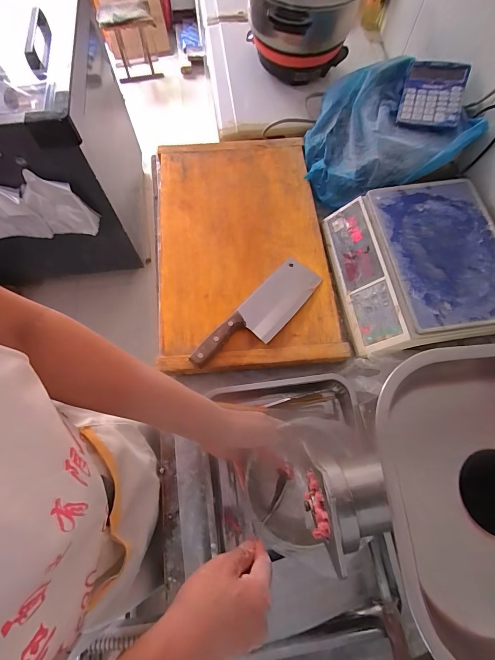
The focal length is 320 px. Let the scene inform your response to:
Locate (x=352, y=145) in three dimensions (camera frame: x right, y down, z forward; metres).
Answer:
(0.233, -0.411, 0.709)

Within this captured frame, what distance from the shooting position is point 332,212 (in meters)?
0.73

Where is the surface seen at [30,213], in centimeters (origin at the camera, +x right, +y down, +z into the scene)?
(-74.7, -40.2, 109.7)

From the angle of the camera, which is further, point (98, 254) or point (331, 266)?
point (98, 254)

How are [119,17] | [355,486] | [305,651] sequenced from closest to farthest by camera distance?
1. [355,486]
2. [305,651]
3. [119,17]

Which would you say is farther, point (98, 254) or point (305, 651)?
point (98, 254)

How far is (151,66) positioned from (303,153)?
80.30 inches

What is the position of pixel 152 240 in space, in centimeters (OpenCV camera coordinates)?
(-56.9, -53.2, 189.8)

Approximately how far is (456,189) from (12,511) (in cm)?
85.3

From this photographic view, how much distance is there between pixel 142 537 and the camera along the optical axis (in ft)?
1.46

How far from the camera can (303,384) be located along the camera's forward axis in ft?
1.95

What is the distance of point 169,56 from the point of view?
2161mm

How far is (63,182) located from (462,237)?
1126 mm

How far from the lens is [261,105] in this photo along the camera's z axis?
105.9 cm

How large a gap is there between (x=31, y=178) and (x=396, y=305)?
1117mm

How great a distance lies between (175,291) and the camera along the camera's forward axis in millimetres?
642

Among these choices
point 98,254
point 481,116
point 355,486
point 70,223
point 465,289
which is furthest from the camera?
point 98,254

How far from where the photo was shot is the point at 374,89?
2.309 ft

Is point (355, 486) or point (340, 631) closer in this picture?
point (355, 486)

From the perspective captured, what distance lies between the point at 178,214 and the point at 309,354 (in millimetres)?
431

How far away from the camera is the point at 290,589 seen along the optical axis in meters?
0.49

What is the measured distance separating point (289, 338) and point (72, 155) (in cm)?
85.7

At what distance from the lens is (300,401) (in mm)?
596
